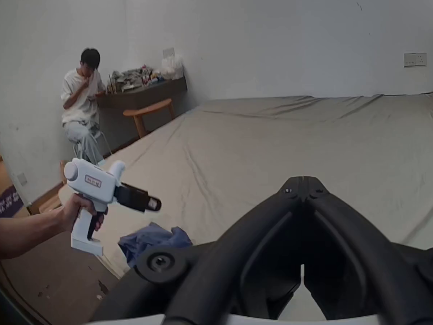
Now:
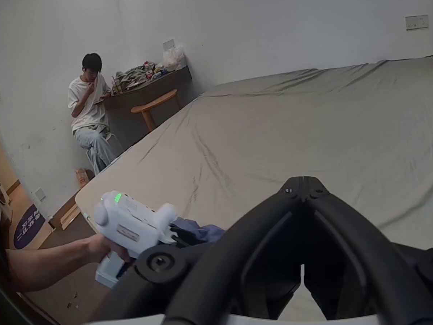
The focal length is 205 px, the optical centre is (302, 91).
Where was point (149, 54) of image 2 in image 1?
[148, 58]
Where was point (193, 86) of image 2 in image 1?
[187, 98]
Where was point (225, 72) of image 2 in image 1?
[221, 88]
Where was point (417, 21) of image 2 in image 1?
[415, 59]
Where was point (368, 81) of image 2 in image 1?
[362, 114]
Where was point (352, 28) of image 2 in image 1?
[352, 60]
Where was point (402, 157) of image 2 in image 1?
[390, 195]
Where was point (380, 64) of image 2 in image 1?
[375, 98]
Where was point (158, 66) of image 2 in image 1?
[155, 72]
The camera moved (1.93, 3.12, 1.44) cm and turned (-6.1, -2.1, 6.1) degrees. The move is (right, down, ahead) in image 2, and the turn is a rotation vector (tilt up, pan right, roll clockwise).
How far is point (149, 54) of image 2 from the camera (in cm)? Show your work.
Match in image 1: (148, 58)
Lens distortion: too large to triangulate
Depth ≈ 187.1 cm
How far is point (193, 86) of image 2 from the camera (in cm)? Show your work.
Match in image 1: (187, 98)
Lens distortion: too large to triangulate
Depth ≈ 188.1 cm
